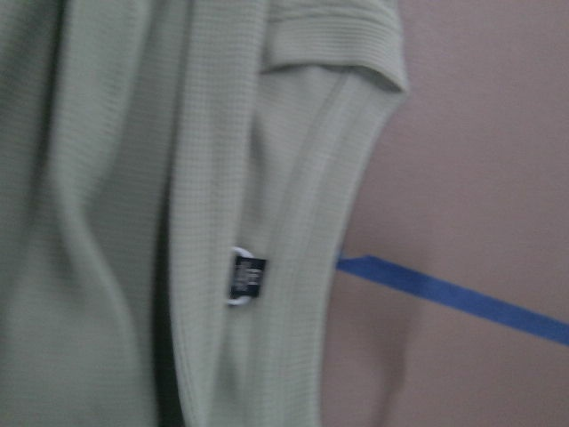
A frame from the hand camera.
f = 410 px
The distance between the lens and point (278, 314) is 15.2 centimeters.
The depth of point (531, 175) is 18.5 centimeters.
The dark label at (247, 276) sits 15.0 centimeters from the camera.
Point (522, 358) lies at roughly 18.1 centimeters from the camera.
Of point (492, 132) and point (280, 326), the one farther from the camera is point (492, 132).
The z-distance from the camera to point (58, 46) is 14.2 centimeters.
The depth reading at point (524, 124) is 18.5 centimeters.
